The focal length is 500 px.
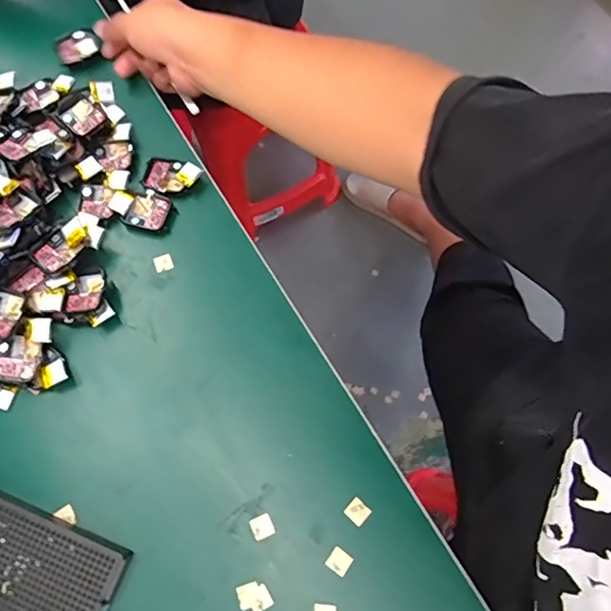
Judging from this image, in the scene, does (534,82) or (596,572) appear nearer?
(596,572)

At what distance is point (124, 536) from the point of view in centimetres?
37.8

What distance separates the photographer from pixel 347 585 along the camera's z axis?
1.226 ft

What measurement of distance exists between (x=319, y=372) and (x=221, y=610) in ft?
0.633

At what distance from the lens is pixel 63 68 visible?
20.89 inches

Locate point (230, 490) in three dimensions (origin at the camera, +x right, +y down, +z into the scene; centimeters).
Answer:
(-6.0, 14.6, 39.5)

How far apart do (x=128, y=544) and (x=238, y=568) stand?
8.6cm

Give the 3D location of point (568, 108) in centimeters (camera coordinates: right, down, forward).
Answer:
(15.3, -11.5, 30.5)

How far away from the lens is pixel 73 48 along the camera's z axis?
1.734ft

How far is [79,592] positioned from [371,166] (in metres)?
0.393

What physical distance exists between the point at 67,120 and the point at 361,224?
0.850 m

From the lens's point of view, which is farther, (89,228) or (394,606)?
(89,228)

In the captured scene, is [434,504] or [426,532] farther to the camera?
[434,504]

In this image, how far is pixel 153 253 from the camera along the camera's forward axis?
1.516 ft

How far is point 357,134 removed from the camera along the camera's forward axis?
1.354 feet

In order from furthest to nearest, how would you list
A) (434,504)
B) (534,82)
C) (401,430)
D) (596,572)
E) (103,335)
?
(534,82), (401,430), (434,504), (103,335), (596,572)

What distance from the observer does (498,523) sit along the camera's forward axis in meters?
0.438

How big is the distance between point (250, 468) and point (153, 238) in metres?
0.226

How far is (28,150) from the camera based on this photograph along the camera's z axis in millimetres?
440

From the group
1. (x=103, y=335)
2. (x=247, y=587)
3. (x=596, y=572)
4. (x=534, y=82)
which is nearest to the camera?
(x=596, y=572)

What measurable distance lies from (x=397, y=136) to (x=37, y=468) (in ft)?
1.271

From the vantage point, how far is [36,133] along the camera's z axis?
448mm

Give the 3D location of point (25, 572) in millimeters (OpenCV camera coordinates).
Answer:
(-205, 195, 355)
